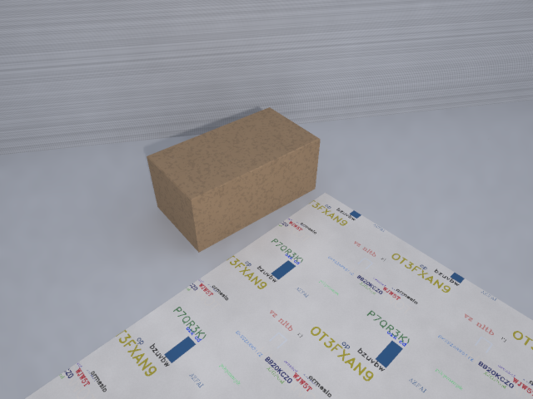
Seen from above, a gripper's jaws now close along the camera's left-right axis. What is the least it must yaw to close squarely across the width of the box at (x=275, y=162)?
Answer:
51 degrees
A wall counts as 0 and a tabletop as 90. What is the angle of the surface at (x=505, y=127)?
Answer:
90 degrees
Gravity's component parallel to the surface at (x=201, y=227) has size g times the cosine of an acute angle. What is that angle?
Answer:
0 degrees
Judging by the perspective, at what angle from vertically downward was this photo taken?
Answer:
49 degrees
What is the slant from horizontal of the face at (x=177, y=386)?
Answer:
0 degrees
